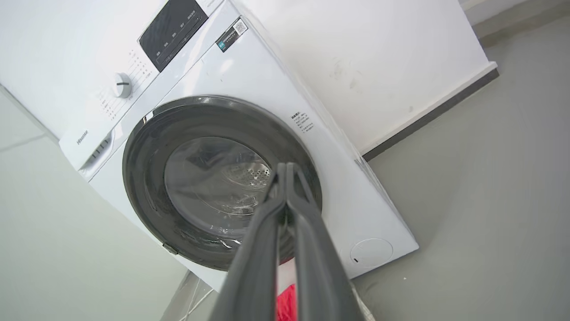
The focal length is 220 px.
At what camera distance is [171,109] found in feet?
1.41

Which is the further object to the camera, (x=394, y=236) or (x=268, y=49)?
(x=394, y=236)

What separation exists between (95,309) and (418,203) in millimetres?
1438

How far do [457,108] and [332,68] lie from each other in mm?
580

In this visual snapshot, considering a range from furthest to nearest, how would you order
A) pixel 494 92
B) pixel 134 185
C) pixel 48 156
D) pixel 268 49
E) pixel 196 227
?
pixel 48 156 → pixel 494 92 → pixel 196 227 → pixel 134 185 → pixel 268 49

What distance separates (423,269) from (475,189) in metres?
0.28

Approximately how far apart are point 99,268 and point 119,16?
3.911 feet

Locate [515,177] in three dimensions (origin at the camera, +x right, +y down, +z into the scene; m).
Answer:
(0.625, 0.055, 0.564)

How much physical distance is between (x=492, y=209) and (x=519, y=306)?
0.797 ft

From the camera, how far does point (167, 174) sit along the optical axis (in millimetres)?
564

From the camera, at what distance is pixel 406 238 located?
0.57 metres

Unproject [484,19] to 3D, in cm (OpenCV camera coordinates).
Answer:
(112.6, -76.8, 116.8)

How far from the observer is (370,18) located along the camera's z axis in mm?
875

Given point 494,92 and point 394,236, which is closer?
point 394,236

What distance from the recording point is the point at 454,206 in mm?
628

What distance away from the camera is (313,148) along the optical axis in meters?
0.48

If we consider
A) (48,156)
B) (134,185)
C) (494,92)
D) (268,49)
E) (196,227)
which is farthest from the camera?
(48,156)

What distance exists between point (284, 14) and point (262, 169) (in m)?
0.71

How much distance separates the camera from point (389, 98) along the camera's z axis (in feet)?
3.24

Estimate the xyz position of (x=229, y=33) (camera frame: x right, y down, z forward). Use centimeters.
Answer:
(-9.9, -22.9, 40.5)

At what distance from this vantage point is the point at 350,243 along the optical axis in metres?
0.58

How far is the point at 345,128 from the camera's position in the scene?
41.81 inches
